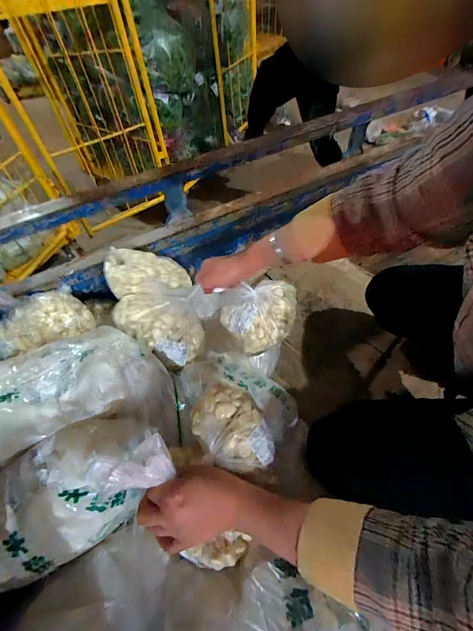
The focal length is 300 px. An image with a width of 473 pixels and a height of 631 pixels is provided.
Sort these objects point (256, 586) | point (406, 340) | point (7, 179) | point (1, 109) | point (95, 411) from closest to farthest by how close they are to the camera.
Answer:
point (256, 586)
point (95, 411)
point (406, 340)
point (1, 109)
point (7, 179)

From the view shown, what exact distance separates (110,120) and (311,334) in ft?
5.17

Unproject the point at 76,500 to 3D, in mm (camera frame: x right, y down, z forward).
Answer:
(-186, 219, 365)

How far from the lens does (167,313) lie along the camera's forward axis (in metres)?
0.56

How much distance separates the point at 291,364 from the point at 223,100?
1712 mm

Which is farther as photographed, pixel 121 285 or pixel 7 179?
pixel 7 179

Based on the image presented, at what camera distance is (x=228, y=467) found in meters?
0.40

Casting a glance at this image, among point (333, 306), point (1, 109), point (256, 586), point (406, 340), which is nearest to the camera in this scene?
point (256, 586)

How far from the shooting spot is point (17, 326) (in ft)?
1.85

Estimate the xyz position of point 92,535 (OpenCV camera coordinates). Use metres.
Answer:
(-0.178, 0.275, 0.386)

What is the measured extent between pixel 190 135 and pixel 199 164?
1310 mm

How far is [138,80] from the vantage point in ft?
4.40

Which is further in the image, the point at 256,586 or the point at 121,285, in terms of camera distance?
the point at 121,285

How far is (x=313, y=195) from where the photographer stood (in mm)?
782

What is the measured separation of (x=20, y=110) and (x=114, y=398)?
129.1 centimetres

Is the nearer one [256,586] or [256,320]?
[256,586]

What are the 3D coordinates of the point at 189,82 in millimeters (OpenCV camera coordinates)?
(-219, -1135, 1456)

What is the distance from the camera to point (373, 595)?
257mm

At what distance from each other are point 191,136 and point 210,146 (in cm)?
16.8

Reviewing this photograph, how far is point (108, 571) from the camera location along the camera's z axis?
401mm

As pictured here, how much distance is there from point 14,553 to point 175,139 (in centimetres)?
175.8

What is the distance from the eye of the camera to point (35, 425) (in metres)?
0.41

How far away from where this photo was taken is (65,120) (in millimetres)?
1672
